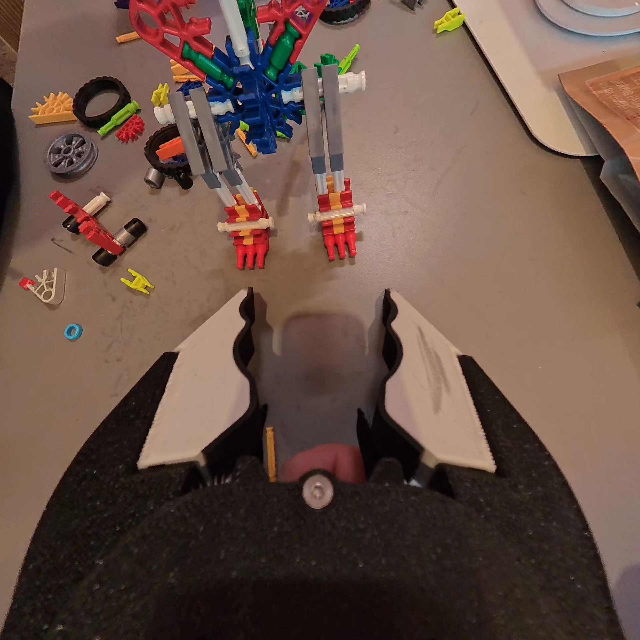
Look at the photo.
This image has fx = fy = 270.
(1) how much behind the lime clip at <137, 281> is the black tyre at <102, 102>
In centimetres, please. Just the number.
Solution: 4.9
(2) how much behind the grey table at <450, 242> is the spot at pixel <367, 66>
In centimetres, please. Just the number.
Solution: 3.8
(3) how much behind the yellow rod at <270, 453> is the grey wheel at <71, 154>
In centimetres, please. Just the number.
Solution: 6.2
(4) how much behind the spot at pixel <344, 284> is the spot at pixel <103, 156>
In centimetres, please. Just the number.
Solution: 4.6
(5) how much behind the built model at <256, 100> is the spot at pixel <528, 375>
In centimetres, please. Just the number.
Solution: 3.8
